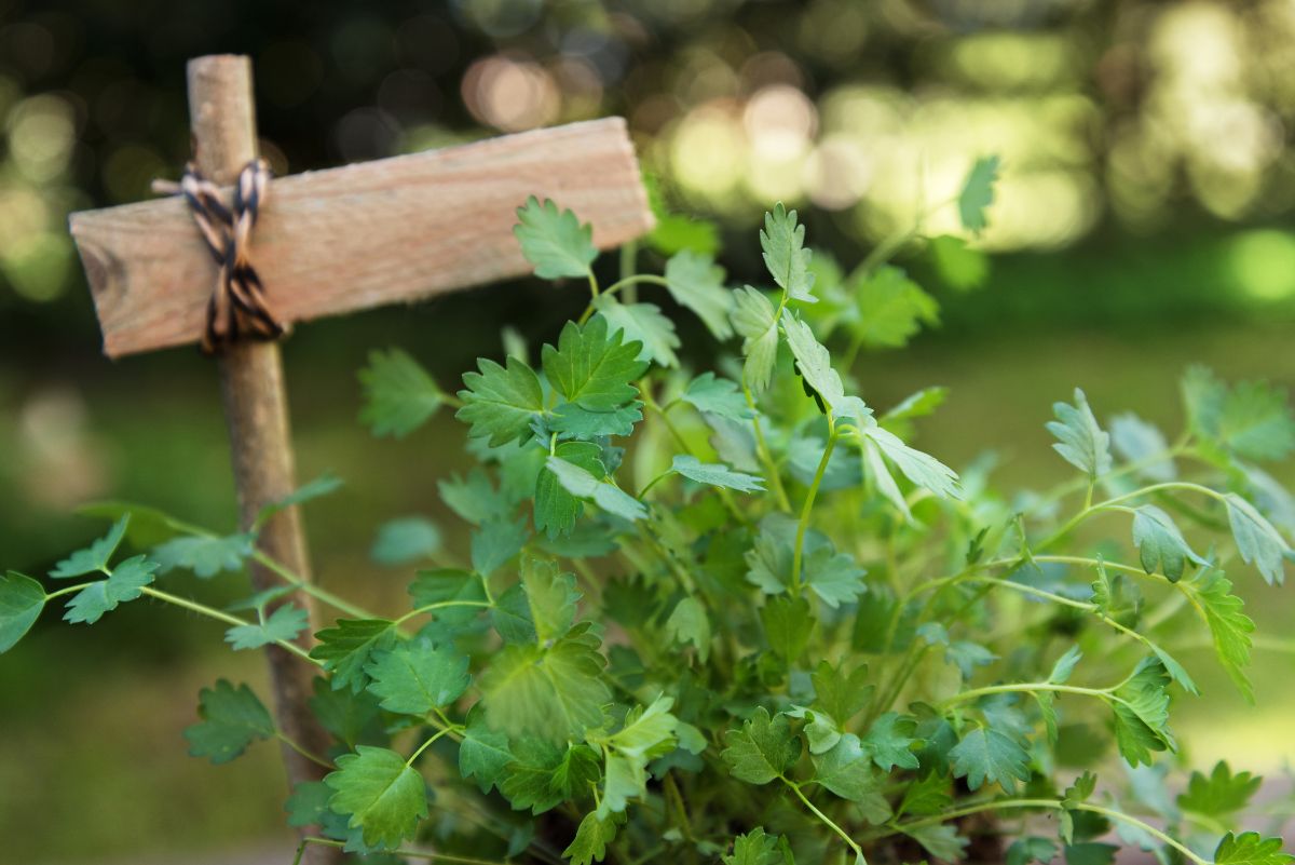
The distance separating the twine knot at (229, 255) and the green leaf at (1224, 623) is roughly 17.4 cm.
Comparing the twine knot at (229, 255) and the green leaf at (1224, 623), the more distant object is the twine knot.
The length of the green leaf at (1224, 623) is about 2.1 cm.
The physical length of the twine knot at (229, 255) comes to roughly 3.2 cm.
